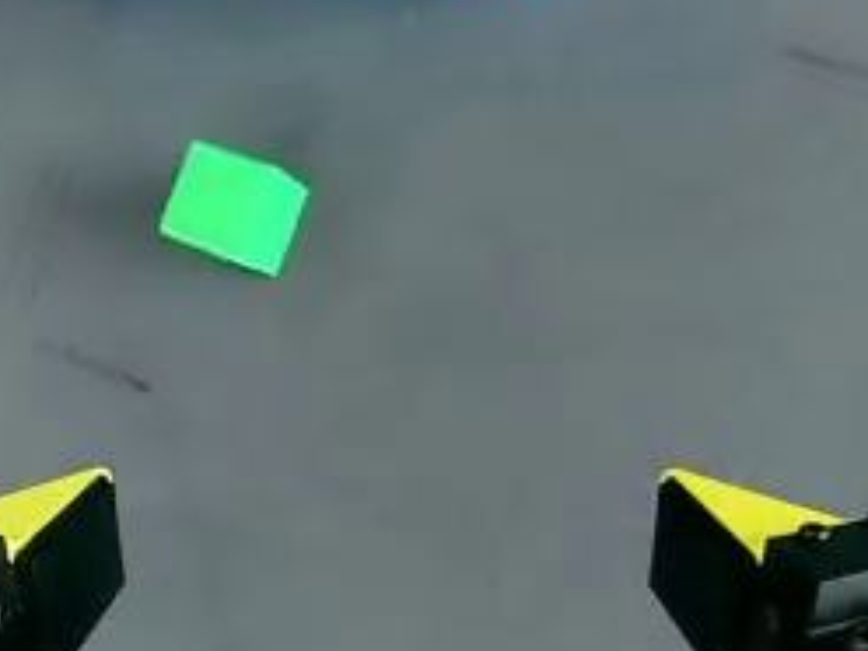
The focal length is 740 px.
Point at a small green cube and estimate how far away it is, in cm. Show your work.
Pixel: (236, 208)
Edge pixels: (177, 185), (295, 230)
Apparent span = sqrt((295 - 177)**2 + (230 - 185)**2) = 126 px
Actual span ~ 3.9 cm
Distance from the camera = focal length * actual span / apparent span = 740 * 3.9 / 126 = 22.9 cm
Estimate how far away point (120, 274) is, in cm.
25.0
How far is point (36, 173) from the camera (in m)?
0.27
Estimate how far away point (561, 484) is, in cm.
20.4
